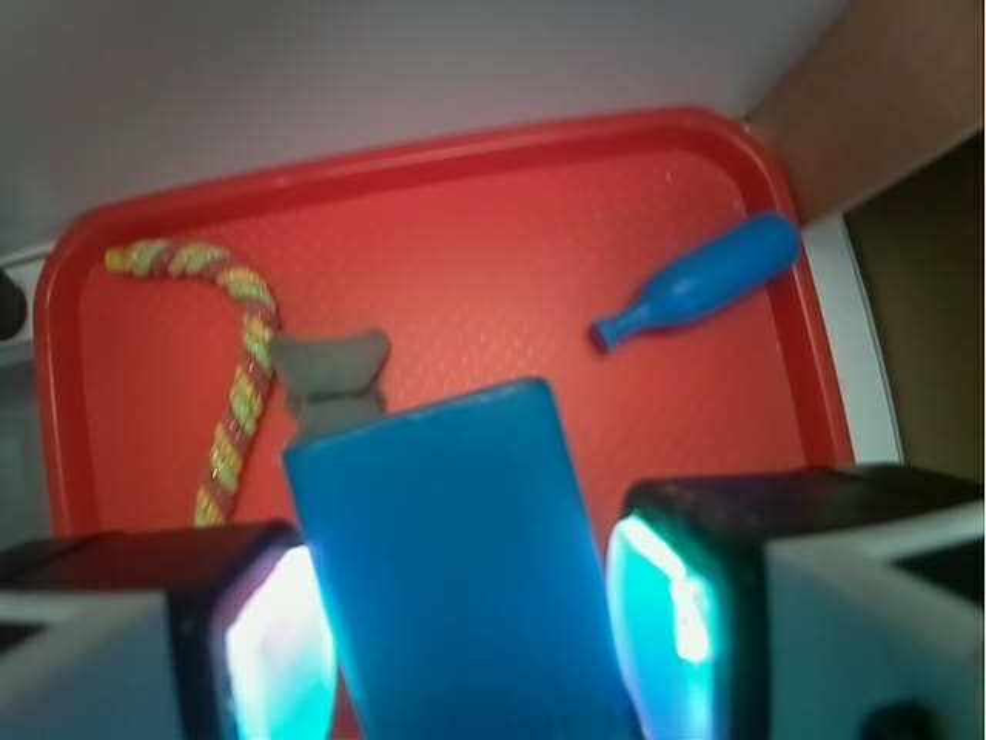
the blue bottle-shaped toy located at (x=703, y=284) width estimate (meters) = 0.033
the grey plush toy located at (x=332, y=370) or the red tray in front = grey plush toy
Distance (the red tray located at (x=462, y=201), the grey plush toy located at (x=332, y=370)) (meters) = 0.119
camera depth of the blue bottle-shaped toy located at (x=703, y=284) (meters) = 0.250
